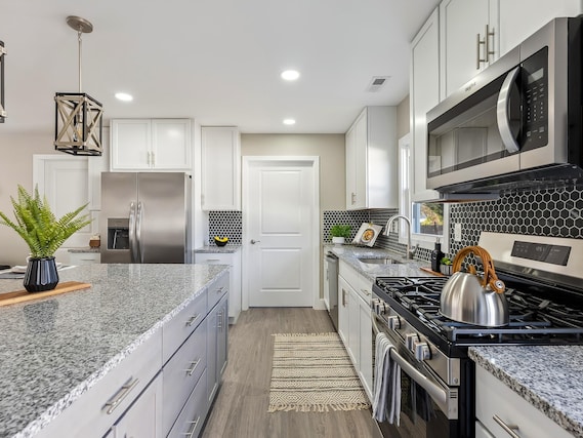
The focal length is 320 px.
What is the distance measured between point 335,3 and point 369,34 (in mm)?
401

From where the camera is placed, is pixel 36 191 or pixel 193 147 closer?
pixel 36 191

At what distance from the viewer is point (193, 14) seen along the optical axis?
1.88 metres

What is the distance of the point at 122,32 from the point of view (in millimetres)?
2051

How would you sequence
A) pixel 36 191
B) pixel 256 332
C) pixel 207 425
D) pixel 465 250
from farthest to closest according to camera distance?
pixel 256 332 → pixel 207 425 → pixel 36 191 → pixel 465 250

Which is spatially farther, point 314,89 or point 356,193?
point 356,193

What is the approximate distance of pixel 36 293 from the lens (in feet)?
4.72

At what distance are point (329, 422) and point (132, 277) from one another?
150 cm

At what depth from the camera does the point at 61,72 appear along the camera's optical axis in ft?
8.59

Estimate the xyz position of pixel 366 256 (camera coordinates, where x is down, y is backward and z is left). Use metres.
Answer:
(0.37, -3.16, -0.72)

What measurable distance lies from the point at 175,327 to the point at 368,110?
2909 millimetres

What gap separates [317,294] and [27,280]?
3.47 metres

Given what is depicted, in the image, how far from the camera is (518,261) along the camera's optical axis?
1464 millimetres

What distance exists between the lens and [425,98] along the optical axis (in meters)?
1.94

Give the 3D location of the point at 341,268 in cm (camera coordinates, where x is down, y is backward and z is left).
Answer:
(46, -307, -47)

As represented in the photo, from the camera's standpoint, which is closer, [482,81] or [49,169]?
[482,81]

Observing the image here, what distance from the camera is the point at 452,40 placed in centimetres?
163

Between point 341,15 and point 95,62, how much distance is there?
1862 millimetres

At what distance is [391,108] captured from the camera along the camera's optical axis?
342 cm

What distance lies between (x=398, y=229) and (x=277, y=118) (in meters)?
1.86

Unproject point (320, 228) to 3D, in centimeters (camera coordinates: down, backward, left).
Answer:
(13, -447, -39)

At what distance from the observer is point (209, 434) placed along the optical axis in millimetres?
1883

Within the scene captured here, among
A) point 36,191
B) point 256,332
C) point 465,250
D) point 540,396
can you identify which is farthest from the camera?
point 256,332
